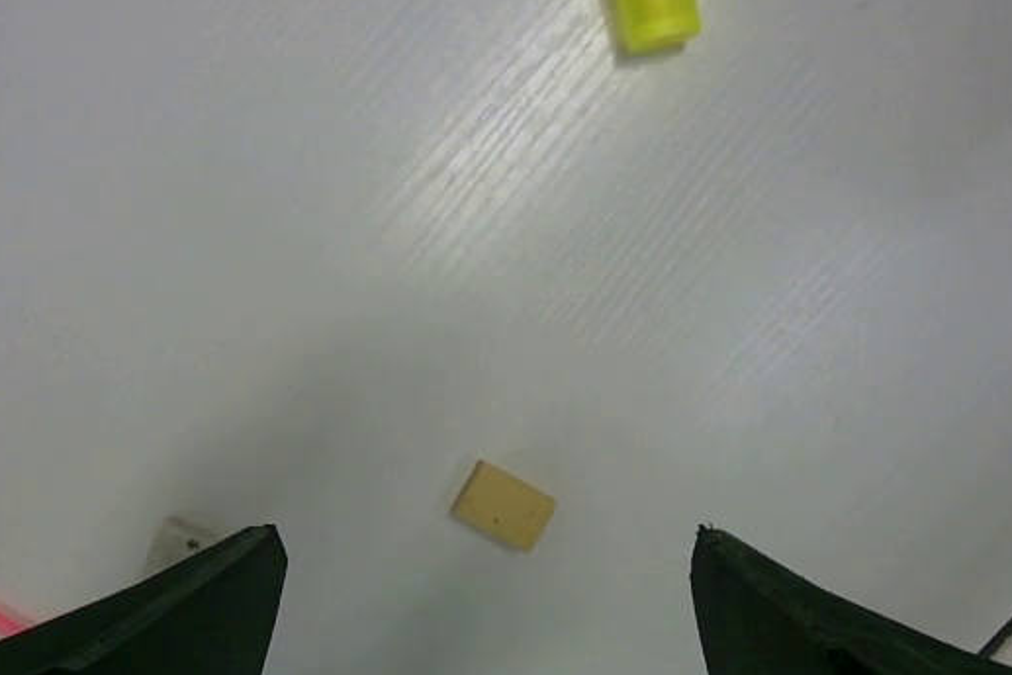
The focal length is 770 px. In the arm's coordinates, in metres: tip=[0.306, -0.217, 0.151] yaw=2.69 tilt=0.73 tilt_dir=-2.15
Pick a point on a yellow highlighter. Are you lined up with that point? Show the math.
Yellow highlighter: pixel (656, 8)
Going straight down, the gripper lands at: (453, 442)
Error right in the picture ≈ 0.069 m
Error up in the picture ≈ 0.146 m
Picture right, in the arm's axes = (cos(yaw), sin(yaw)) = (cos(2.69), sin(2.69)) = (-0.900, 0.436)
Picture up, in the arm's axes = (-sin(yaw), cos(yaw)) = (-0.436, -0.900)
Move = error right × picture right + error up × picture up = 0.069 × (-0.900, 0.436) + 0.146 × (-0.436, -0.900) = (-0.126, -0.101) m
New position = tip + move = (0.306, -0.217) + (-0.126, -0.101) = (0.180, -0.318) m
Length of the move = √((-0.126)² + (-0.101)²) = 0.161 m
Lined up (within 0.02 m)? 0.161 ≥ 0.02, so no
